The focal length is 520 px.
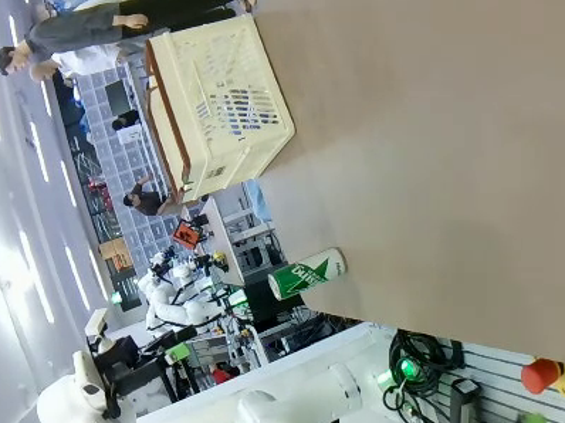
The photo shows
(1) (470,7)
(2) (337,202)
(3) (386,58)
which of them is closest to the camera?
(1) (470,7)

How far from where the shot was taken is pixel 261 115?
864 mm

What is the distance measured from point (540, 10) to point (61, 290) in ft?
13.93

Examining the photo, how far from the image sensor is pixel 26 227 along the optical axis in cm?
368.1

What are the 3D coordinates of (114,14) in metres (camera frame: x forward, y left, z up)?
(2.427, 0.872, 1.012)

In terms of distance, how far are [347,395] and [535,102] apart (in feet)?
2.63

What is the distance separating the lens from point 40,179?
14.138ft

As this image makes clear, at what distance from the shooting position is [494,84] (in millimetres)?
395

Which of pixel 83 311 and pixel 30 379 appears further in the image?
pixel 83 311

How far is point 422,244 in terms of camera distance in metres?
0.60

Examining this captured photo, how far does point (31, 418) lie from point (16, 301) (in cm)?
79.5

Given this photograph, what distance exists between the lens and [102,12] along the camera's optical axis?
242.6 centimetres

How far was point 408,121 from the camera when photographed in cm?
53.7

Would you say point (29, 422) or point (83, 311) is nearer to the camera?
point (29, 422)

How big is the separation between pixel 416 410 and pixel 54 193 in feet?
14.38

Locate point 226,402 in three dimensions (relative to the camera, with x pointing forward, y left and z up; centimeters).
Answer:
(166.4, 20.2, -64.2)

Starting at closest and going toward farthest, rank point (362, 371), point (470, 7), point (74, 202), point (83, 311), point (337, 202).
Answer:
1. point (470, 7)
2. point (337, 202)
3. point (362, 371)
4. point (83, 311)
5. point (74, 202)

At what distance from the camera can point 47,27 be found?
2384 millimetres

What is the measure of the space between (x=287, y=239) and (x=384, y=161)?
550 mm

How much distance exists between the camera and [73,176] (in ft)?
15.55

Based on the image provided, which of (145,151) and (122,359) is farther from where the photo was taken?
(145,151)

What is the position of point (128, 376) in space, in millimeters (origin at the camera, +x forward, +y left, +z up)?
(810, 264, -269)

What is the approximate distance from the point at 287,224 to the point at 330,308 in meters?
0.21
